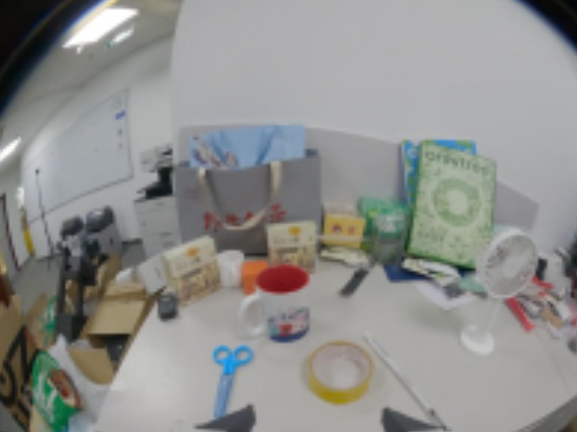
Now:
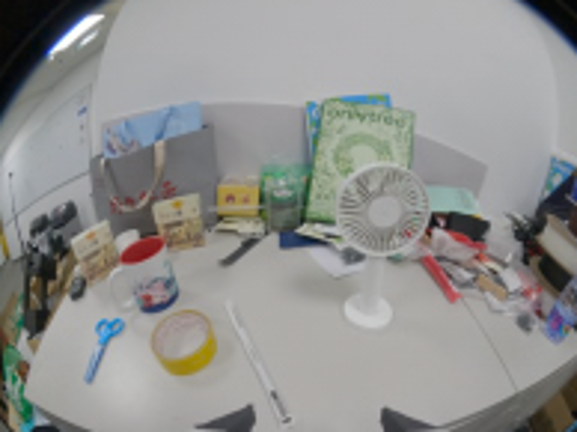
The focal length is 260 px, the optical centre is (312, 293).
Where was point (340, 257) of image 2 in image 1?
[444, 292]
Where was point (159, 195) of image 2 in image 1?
[268, 217]
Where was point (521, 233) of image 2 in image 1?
[570, 271]
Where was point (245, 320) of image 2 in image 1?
[386, 349]
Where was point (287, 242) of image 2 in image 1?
[394, 275]
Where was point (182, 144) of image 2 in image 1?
[295, 168]
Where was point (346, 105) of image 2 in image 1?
[441, 150]
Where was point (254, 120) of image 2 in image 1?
[354, 152]
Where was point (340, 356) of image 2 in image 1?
[467, 377]
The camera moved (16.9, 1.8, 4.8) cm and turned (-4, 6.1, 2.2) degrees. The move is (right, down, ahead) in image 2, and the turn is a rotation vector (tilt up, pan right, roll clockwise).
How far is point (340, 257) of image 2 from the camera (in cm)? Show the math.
Match in image 1: (444, 292)
Lens distortion: too large to triangulate
Estimated depth: about 48.7 cm
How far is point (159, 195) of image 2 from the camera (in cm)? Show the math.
Match in image 1: (268, 217)
Lens distortion: too large to triangulate
Estimated depth: about 45.8 cm
